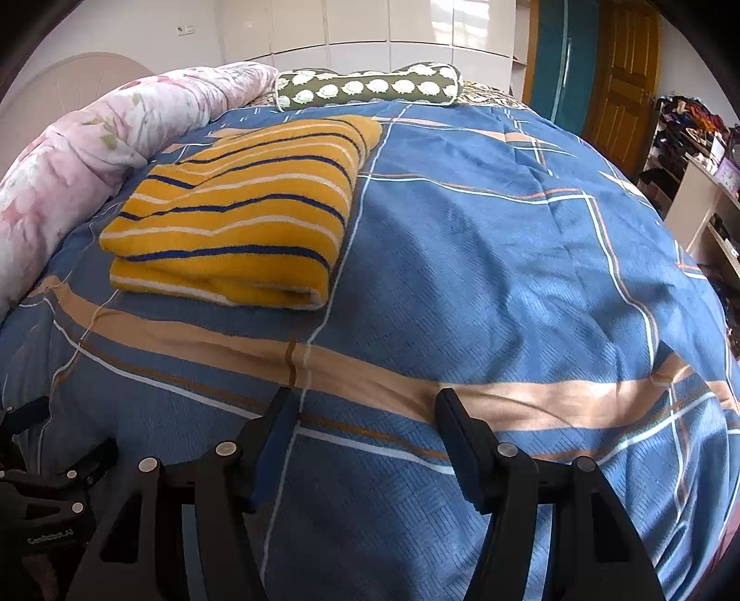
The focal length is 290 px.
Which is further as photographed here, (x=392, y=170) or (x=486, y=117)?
(x=486, y=117)

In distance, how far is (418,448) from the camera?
0.107 metres

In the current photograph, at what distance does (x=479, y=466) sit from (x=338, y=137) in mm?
229

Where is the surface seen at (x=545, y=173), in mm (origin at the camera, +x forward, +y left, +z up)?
(258, -215, 174)

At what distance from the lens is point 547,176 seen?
23.6 centimetres

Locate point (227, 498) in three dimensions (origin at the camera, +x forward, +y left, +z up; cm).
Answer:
(5.4, 3.4, -4.5)

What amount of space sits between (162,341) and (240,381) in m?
0.071

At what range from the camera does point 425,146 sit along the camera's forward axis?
0.296 meters

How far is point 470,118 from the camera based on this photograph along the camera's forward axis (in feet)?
1.279

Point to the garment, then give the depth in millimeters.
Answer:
(241, 208), 157 millimeters

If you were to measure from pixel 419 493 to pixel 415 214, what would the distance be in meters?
0.182

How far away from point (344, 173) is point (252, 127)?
0.418 m

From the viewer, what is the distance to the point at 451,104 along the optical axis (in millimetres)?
466

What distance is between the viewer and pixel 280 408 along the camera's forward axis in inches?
3.84

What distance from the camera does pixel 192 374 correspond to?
0.433 ft

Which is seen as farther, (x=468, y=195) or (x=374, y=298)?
(x=468, y=195)

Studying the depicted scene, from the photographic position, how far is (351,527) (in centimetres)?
8.9

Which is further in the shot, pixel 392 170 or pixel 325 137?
pixel 392 170
